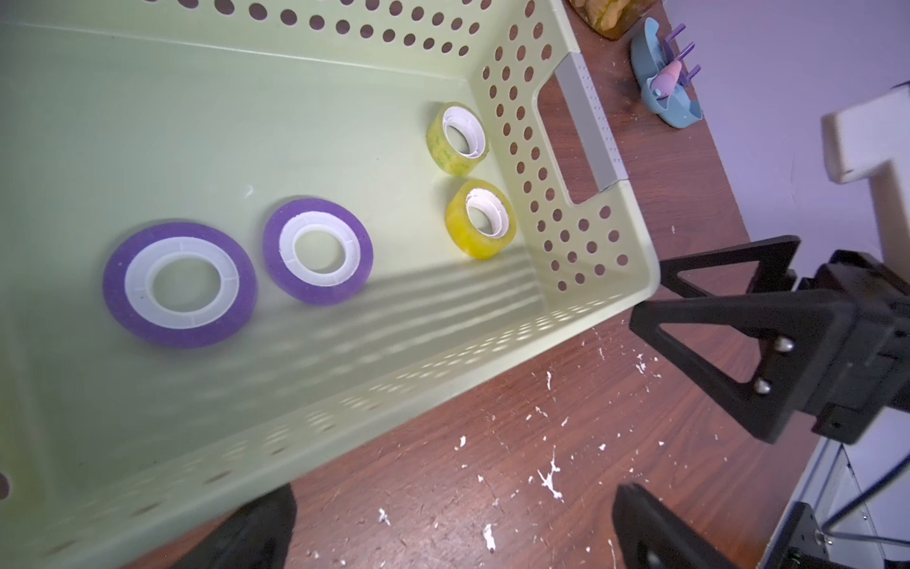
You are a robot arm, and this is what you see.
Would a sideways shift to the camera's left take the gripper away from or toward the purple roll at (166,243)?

toward

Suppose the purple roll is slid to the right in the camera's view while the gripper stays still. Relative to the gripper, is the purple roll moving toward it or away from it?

toward it

